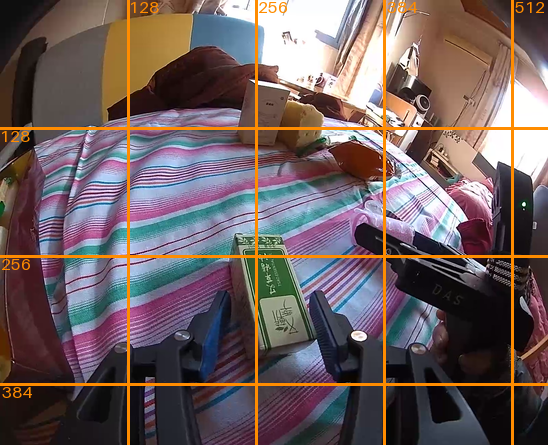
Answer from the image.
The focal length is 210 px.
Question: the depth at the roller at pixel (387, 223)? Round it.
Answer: 18 cm

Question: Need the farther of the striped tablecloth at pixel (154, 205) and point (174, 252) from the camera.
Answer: the striped tablecloth at pixel (154, 205)

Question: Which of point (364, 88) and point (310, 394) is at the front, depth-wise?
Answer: point (310, 394)

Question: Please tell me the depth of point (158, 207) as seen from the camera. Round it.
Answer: 16 cm

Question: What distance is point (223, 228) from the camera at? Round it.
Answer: 17 cm

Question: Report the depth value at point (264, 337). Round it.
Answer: 9 cm

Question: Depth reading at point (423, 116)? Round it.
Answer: 161 cm

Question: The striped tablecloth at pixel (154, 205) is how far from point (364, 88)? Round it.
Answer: 186 cm

